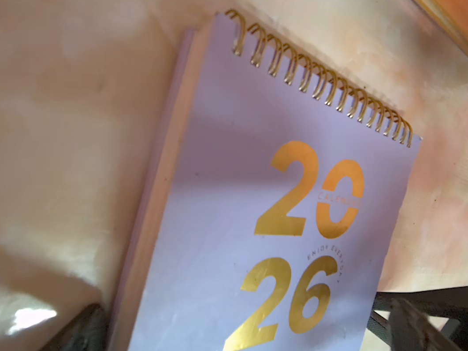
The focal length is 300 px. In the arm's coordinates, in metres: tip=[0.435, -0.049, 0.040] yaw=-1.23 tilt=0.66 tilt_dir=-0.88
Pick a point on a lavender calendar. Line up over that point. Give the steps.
Lavender calendar: pixel (264, 237)
Where the gripper would land: (208, 276)
Gap right in the image: about 0.028 m
Gap up in the image: about 0.006 m
Image right, in the arm's axes = (cos(yaw), sin(yaw)) = (cos(-1.23), sin(-1.23)) = (0.334, -0.942)
Image up, in the arm's axes = (-sin(yaw), cos(yaw)) = (0.942, 0.334)
Move = gap right * image right + gap up * image up = 0.028 * (0.334, -0.942) + 0.006 * (0.942, 0.334) = (0.015, -0.024) m
New position = tip + move = (0.435, -0.049) + (0.015, -0.024) = (0.450, -0.073) m
Length of the move = sqrt(0.015^2 + (-0.024)^2) = 0.028 m
Lined up before moving (within 0.02 m)? 0.028 >= 0.02, so no
